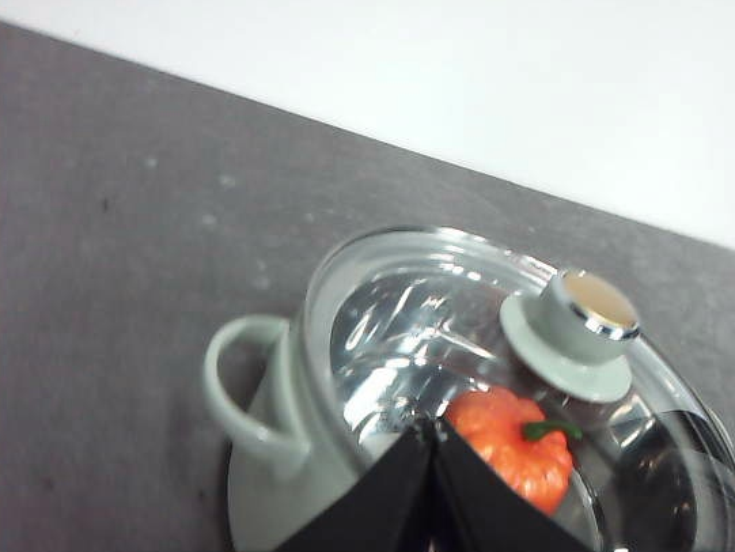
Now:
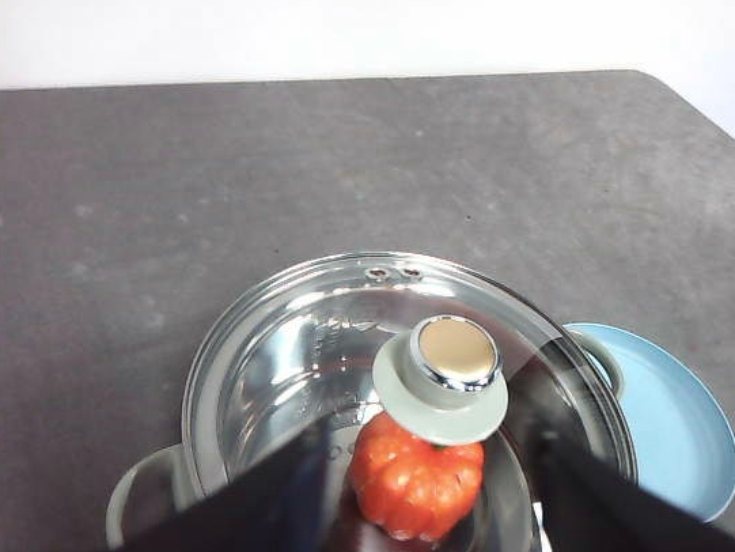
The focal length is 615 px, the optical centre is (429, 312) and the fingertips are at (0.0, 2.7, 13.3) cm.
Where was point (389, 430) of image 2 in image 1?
[481, 402]
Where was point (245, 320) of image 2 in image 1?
[375, 256]
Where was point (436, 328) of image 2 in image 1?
[580, 281]
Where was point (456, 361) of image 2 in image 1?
[596, 306]
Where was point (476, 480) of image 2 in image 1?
[562, 485]
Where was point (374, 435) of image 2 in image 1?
[464, 404]
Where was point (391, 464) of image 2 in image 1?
[479, 433]
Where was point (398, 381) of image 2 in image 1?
[527, 327]
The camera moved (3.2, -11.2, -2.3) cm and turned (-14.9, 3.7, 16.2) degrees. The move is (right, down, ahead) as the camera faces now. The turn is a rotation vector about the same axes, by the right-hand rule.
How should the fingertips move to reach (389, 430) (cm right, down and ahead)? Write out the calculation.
Match in image 1: (481, 402)
Lens distortion: small
Without the rotation = (481, 402) rotated by (14.9, -3.7, -16.2) degrees = (442, 231)
Disparity in y = 231 − 430 = -199 px
Pixels from centre = 231 − 312 = -81 px
Depth = (focal length × move down − pixels from centre × move ahead) / disparity = (615 × (-11.2) − (-81) × (-2.3)) / (-199) = (-6888 − 186.3) / (-199) = -7074.3 / (-199) = 35.5 cm
Right of the camera = (x − centre x) × depth / focal length = (389 − 429) × 35.5 / 615 = -2.3 cm
Down from the camera = (y − centre y) × depth / focal length = (430 − 312) × 35.5 / 615 = 6.8 cm
From the fingertips = (right, down, depth) − fingertips = (-2.3, 6.8, 35.5) − (0.0, 2.7, 13.3) = (-2.3, 4.1, 22.2) cm
If I closed now, would that point be between the fingertips? no
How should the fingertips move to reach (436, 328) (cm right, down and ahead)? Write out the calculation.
Match in image 1: (580, 281)
Lens distortion: small
Without the rotation = (580, 281) rotated by (14.9, -3.7, -16.2) degrees = (508, 80)
Disparity in y = 80 − 328 = -248 px
Pixels from centre = 80 − 312 = -232 px
Depth = (focal length × move down − pixels from centre × move ahead) / disparity = (615 × (-11.2) − (-232) × (-2.3)) / (-248) = (-6888 − 533.6) / (-248) = -7421.6 / (-248) = 29.9 cm
Right of the camera = (x − centre x) × depth / focal length = (436 − 429) × 29.9 / 615 = 0.3 cm
Down from the camera = (y − centre y) × depth / focal length = (328 − 312) × 29.9 / 615 = 0.8 cm
From the fingertips = (right, down, depth) − fingertips = (0.3, 0.8, 29.9) − (0.0, 2.7, 13.3) = (0.3, -1.9, 16.6) cm
If I closed now, would that point be between the fingertips? no
